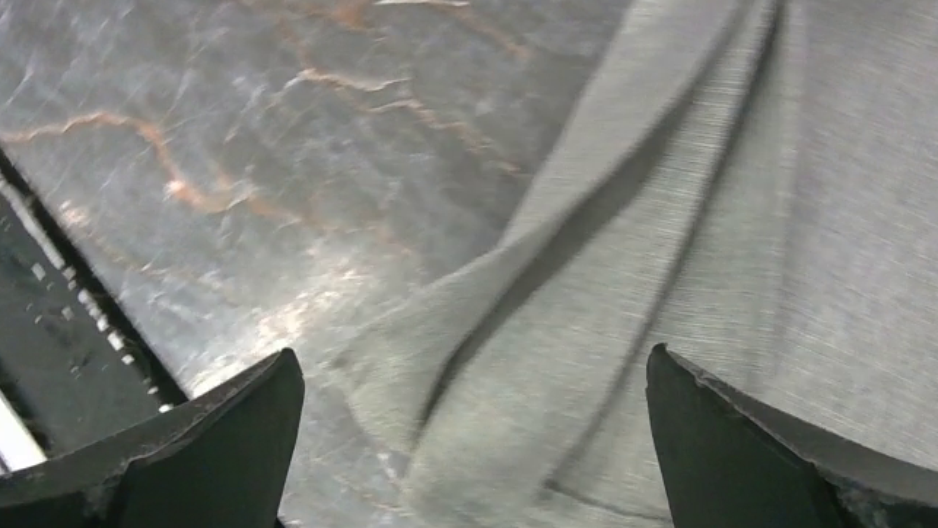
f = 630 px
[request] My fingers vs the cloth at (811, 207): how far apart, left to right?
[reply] 11.6 cm to the right
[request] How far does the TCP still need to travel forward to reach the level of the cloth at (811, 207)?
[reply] 7.8 cm
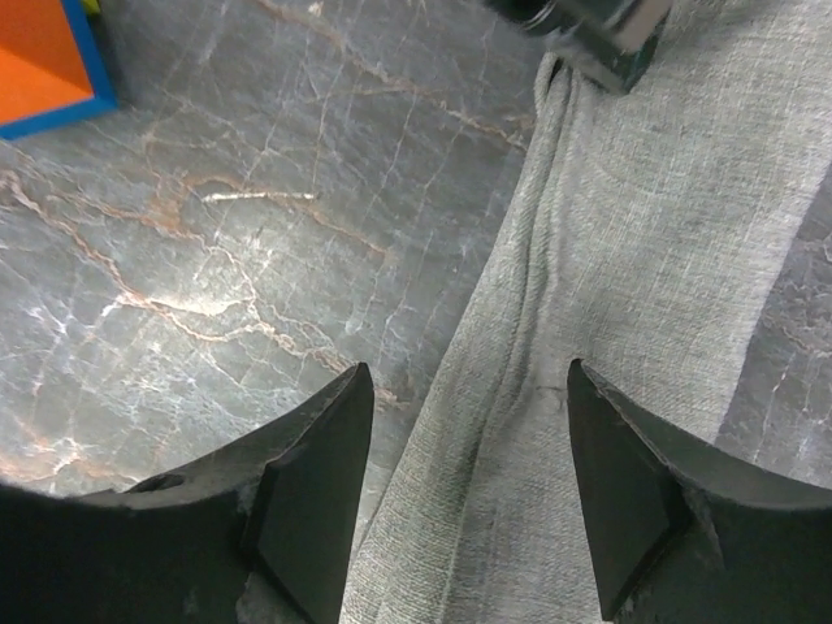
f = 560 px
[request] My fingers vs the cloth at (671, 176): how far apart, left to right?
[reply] 5.8 cm to the right
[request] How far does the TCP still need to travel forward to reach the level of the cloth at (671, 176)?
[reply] 5.1 cm
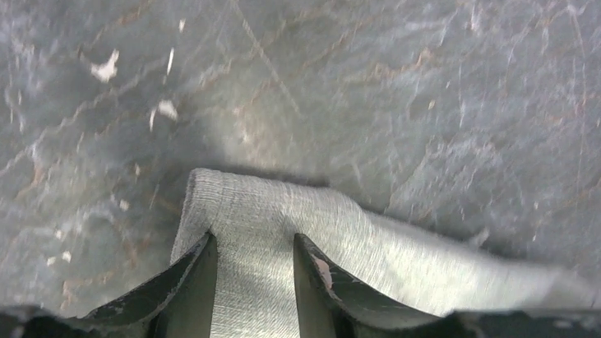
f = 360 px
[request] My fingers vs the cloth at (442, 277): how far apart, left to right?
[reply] 10.1 cm to the right
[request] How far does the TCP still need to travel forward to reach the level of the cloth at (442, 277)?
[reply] 0.6 cm
